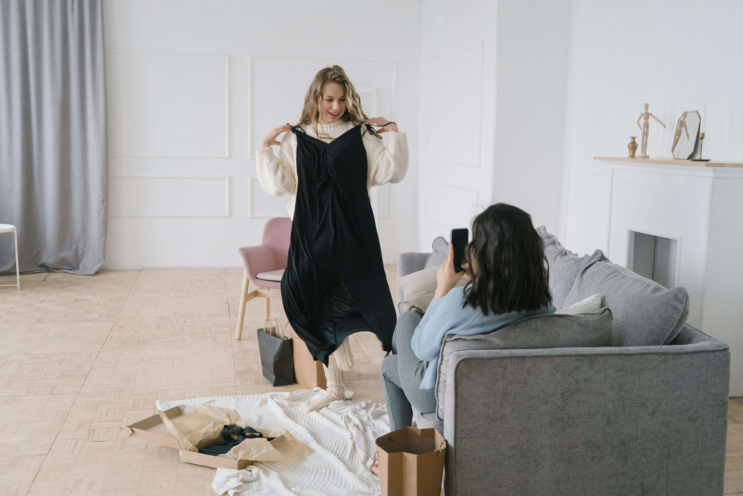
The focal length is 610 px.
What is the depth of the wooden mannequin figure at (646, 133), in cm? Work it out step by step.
Edges: (645, 103), (646, 157)
True size ≈ 29.1 cm
Size in pixels = √((646 − 645)² + (157 − 103)²) = 54 px
Distance = focal length × true size ÷ size in pixels = 610 × 29.1 ÷ 54 = 328.7 cm
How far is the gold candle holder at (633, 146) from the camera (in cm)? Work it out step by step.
Edges: (633, 136), (633, 158)
True size ≈ 11.5 cm
Size in pixels = 158 − 136 = 22 px
Distance = focal length × true size ÷ size in pixels = 610 × 11.5 ÷ 22 = 318.9 cm
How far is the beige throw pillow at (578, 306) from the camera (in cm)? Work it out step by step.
Edges: (556, 313), (600, 294)
True size ≈ 14.2 cm
Size in pixels = √((600 − 556)² + (313 − 294)²) = 48 px
Distance = focal length × true size ÷ size in pixels = 610 × 14.2 ÷ 48 = 180.5 cm
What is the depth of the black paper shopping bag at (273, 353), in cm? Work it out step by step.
Edges: (273, 327), (281, 385)
True size ≈ 28.0 cm
Size in pixels = √((281 − 273)² + (385 − 327)²) = 59 px
Distance = focal length × true size ÷ size in pixels = 610 × 28.0 ÷ 59 = 289.5 cm
